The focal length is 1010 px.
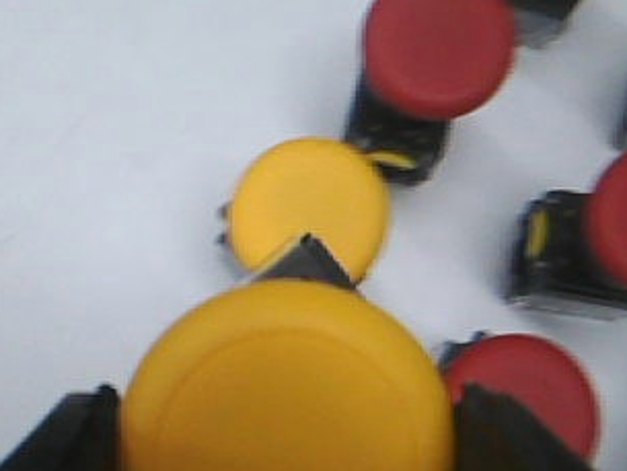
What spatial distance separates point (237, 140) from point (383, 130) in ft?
0.19

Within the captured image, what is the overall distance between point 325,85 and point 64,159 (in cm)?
8.6

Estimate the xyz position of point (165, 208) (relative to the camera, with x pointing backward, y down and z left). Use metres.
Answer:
(-0.311, -0.008, 0.046)

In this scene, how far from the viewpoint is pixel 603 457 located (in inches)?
12.12

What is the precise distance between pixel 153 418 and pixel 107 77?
0.716 ft

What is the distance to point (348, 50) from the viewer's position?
0.33m

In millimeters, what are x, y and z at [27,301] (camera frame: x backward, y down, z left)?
(-301, 20, 86)

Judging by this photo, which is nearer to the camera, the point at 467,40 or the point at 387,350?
the point at 387,350

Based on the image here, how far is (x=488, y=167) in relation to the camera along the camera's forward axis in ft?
1.06

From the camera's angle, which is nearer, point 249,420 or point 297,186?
point 249,420

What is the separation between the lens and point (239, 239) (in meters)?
0.23

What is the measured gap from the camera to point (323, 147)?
0.786 feet

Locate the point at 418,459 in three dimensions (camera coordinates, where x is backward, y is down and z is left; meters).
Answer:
(-0.117, 0.026, -0.012)

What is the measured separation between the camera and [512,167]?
1.060 ft

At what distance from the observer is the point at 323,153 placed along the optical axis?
0.24 m

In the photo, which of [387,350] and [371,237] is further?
[371,237]

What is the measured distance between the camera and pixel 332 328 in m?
0.12

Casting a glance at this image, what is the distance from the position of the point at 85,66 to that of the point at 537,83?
0.476ft

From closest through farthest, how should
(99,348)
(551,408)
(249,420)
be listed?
(249,420) < (551,408) < (99,348)

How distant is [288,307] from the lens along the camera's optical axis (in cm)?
11.7

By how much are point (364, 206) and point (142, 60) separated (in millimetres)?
116

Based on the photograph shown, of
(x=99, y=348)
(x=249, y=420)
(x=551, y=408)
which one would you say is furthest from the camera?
(x=99, y=348)

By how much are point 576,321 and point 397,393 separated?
0.21m
